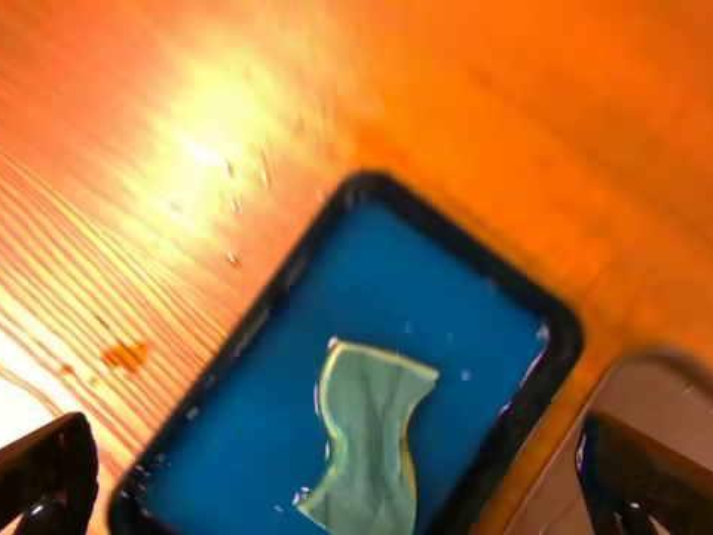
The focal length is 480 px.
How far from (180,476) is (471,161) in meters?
0.296

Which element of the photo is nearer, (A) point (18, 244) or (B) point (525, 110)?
(A) point (18, 244)

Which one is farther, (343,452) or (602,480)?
(343,452)

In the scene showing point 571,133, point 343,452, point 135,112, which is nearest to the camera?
point 343,452

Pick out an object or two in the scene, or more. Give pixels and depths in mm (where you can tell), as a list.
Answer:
- blue water basin (427,283)
- green sponge (367,431): 295 mm

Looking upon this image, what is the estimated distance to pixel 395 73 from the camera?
35.8 cm

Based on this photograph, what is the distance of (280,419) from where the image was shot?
1.043ft

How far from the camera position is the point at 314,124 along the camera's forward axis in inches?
13.64

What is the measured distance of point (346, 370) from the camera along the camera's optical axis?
0.298 meters

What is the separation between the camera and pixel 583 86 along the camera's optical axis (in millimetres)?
374

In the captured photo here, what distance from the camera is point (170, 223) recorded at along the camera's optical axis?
1.070 feet

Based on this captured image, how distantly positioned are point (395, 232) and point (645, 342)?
199 millimetres

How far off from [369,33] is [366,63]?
2.4 centimetres

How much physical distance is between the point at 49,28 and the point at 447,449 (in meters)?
0.406

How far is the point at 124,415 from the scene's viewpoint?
30.9 centimetres

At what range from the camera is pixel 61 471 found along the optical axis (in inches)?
3.22

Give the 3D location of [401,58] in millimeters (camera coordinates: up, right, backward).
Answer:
(156, 34, -361)

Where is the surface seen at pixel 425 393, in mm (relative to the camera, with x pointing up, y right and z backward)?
(-78, 43, -301)
